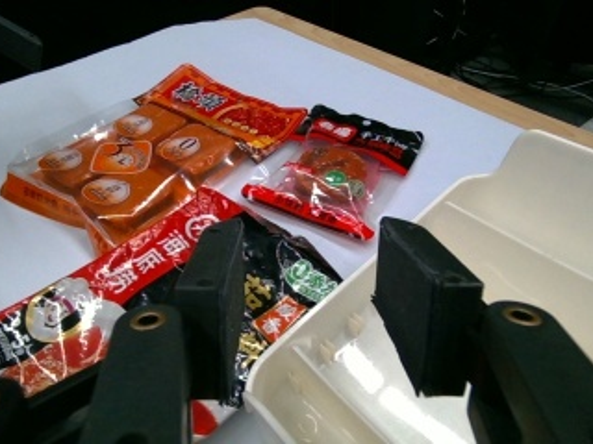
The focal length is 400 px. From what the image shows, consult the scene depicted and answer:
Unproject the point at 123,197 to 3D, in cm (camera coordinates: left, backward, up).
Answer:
(13.7, -31.1, 2.0)

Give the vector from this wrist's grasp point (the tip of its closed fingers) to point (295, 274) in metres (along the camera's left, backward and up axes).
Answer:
(0.004, -0.141, -0.027)

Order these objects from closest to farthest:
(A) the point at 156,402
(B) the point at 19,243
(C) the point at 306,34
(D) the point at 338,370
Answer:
(A) the point at 156,402
(D) the point at 338,370
(B) the point at 19,243
(C) the point at 306,34

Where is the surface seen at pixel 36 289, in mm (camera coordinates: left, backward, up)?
(189, -283, -49)

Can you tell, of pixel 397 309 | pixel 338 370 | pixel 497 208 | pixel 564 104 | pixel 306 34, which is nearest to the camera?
pixel 397 309

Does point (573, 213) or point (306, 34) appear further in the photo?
point (306, 34)

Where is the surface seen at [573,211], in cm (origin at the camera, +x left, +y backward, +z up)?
(-16.8, -25.2, 0.6)

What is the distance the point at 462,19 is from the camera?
5.732 feet

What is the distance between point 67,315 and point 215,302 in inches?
8.09

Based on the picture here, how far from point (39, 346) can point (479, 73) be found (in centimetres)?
198.9

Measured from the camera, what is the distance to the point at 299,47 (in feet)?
1.802

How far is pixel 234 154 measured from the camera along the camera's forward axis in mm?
370

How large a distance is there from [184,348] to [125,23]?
4.573 ft

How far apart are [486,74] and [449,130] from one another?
5.364ft

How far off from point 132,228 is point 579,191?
0.299 meters

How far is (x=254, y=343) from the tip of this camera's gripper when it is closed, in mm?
127

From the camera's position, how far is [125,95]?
0.467 metres

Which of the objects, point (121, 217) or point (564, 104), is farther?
point (564, 104)

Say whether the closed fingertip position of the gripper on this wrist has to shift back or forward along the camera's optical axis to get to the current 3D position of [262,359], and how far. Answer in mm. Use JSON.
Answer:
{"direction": "forward", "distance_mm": 72}

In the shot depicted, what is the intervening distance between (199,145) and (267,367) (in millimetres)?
238

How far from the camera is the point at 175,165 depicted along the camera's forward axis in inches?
13.64

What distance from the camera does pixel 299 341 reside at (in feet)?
0.668

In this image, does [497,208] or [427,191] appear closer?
[497,208]

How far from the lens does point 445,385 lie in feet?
0.251

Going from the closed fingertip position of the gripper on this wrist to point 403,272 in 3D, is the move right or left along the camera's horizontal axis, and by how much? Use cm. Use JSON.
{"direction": "right", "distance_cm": 1.9}

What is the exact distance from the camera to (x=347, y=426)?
0.194 meters

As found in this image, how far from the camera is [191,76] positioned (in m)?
0.474
